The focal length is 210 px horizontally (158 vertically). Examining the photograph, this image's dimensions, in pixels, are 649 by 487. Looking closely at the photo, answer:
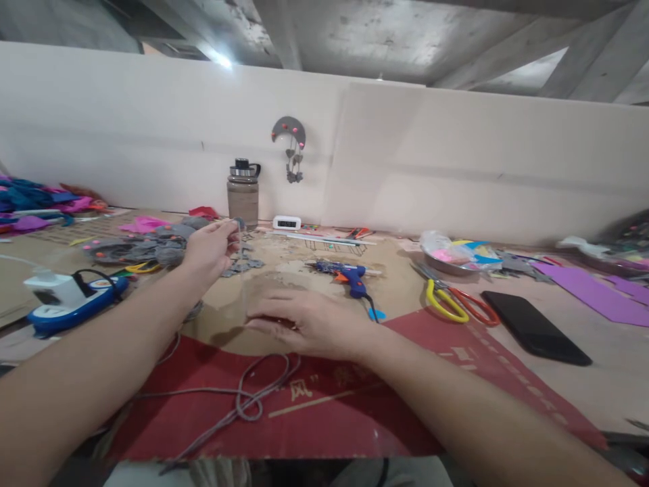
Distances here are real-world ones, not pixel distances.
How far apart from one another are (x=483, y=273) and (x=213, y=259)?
0.622m

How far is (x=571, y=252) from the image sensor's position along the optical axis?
2.751ft

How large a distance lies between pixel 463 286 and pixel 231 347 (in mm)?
478

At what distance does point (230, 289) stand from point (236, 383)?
0.576 ft

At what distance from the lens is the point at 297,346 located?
0.635ft

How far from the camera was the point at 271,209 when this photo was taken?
70.7cm

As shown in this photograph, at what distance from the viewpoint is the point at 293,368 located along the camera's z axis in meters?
0.237

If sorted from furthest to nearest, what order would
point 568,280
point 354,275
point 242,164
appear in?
point 568,280 → point 242,164 → point 354,275

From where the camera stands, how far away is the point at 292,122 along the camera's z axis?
1.563 feet

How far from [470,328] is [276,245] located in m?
0.428

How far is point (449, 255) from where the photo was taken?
53.7 centimetres

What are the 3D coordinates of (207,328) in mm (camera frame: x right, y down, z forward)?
(-155, 148, 273)

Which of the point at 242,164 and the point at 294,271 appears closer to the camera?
the point at 294,271

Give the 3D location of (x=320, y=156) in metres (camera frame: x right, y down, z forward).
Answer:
(-0.014, -0.305, 0.564)

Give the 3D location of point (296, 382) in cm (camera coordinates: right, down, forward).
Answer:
(-3.0, 19.3, 22.4)

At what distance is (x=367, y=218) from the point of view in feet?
2.400

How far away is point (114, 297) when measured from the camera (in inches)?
11.39

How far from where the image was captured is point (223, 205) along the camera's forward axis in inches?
27.07

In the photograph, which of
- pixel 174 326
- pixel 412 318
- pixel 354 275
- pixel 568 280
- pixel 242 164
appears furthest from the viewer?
pixel 568 280

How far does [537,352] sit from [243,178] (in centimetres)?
71.3

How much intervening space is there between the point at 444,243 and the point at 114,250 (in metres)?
0.760

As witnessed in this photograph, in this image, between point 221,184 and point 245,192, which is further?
point 221,184

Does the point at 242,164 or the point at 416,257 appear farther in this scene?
the point at 416,257
